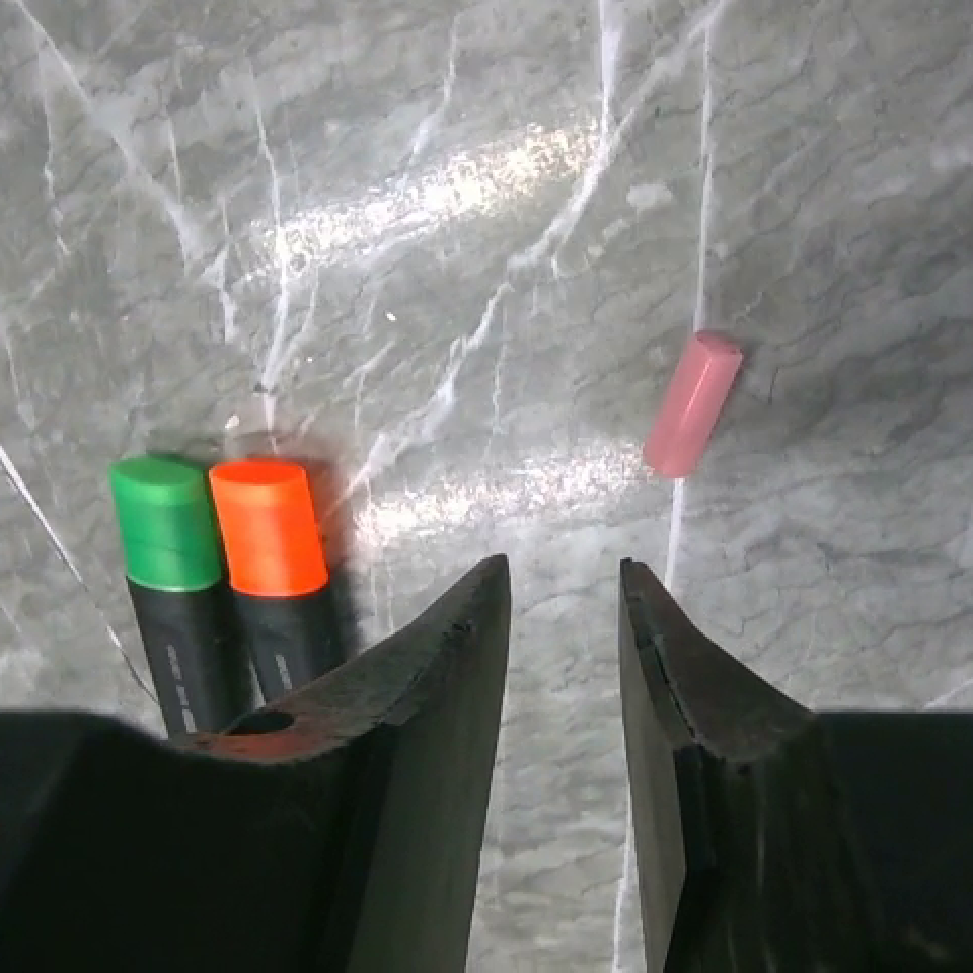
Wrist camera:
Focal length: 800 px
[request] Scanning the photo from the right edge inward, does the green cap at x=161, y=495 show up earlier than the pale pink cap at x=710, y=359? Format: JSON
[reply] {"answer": "no"}
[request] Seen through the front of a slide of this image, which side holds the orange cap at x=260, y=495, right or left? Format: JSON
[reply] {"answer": "left"}
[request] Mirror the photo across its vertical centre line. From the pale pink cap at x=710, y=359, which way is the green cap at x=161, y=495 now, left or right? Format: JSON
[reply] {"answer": "right"}
